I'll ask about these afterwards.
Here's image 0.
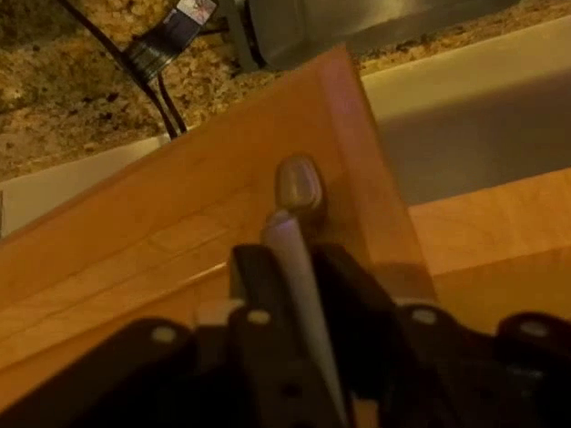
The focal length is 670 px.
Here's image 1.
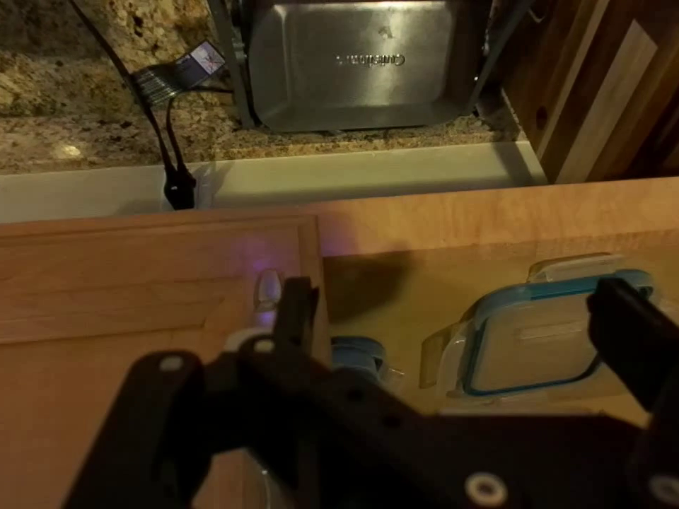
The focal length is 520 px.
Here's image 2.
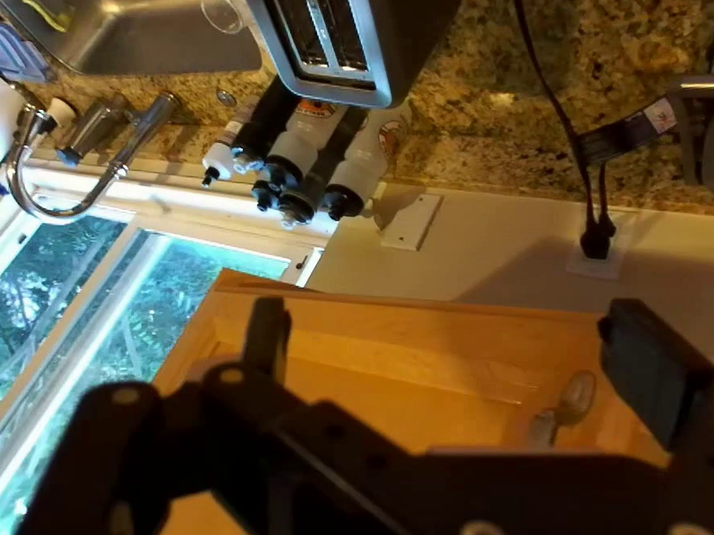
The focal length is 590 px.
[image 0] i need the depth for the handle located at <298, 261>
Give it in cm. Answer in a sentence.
Measured from the camera, the handle located at <298, 261> is 16 cm away.
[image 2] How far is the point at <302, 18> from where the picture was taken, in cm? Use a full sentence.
The distance from the camera to the point at <302, 18> comes out to 69 cm.
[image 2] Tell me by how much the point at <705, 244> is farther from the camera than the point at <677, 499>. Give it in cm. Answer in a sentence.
The camera's distance to the point at <705, 244> is greater than its distance to the point at <677, 499> by 70 cm.
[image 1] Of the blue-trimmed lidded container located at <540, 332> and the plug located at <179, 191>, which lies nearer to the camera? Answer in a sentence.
Comparing the blue-trimmed lidded container located at <540, 332> and the plug located at <179, 191>, the smaller distance from the camera belongs to the blue-trimmed lidded container.
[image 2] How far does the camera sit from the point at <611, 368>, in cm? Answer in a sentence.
The point at <611, 368> appears at a camera distance of 16 cm.
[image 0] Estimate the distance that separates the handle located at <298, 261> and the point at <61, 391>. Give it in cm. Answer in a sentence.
In the real scene, the handle located at <298, 261> and the point at <61, 391> are separated by 7 cm, point to point.
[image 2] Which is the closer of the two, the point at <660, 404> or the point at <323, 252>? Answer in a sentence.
Between the point at <323, 252> and the point at <660, 404>, the nearer to the camera turns out to be the point at <660, 404>.
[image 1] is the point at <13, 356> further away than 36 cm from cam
no
